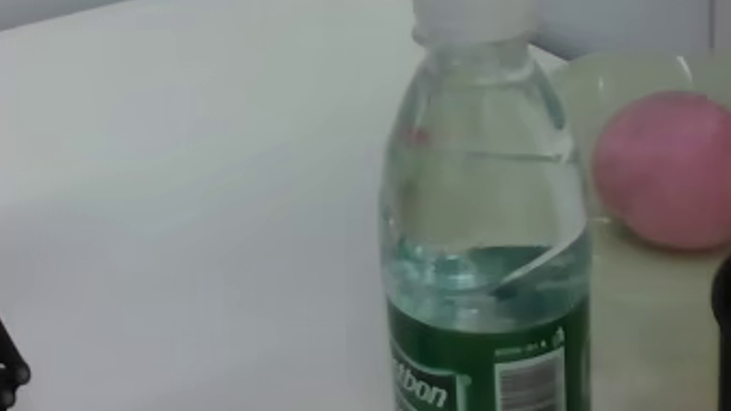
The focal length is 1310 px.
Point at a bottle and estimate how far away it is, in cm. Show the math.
Location: (481, 230)
Edges: (381, 253), (589, 253)
Size in the image = 589 - 381 = 208 px
Real size ≈ 5.7 cm
Depth = focal length · real size / size in the image = 1310 · 5.7 / 208 = 35.9 cm
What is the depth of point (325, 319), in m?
0.52
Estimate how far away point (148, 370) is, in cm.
50.3
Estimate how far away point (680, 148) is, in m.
0.51
